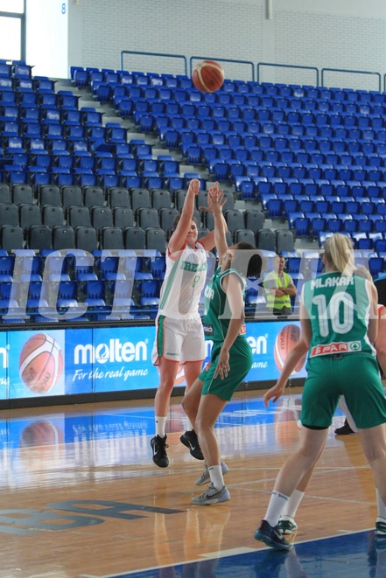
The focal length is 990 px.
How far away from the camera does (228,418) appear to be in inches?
496

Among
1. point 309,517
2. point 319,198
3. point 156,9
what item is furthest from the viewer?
point 156,9

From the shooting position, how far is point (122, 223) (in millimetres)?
18228

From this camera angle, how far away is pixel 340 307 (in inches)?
217

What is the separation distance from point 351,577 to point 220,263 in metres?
3.01

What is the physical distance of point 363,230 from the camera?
71.4ft

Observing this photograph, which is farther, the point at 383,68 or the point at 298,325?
the point at 383,68

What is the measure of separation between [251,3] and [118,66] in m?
4.87

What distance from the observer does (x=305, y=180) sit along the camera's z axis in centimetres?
2290

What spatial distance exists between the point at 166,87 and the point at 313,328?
19.7 metres

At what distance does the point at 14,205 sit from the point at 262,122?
31.3 feet

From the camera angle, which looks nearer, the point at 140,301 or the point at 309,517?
the point at 309,517

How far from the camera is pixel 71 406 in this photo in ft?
45.4

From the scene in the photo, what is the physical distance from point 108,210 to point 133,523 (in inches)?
475

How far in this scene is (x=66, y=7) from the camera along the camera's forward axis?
25417mm

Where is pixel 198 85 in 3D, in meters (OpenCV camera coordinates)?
(0.09, -3.31, 16.06)

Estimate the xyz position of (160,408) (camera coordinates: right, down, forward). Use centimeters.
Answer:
(-28, 104, 855)

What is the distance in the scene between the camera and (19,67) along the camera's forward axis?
23.0 m

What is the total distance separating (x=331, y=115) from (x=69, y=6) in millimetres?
7442

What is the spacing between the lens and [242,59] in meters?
28.1

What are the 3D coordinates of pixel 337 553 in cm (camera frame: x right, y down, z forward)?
(81, 148, 553)

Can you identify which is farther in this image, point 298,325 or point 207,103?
point 207,103

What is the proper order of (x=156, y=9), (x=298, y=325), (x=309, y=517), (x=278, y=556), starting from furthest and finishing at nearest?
1. (x=156, y=9)
2. (x=298, y=325)
3. (x=309, y=517)
4. (x=278, y=556)
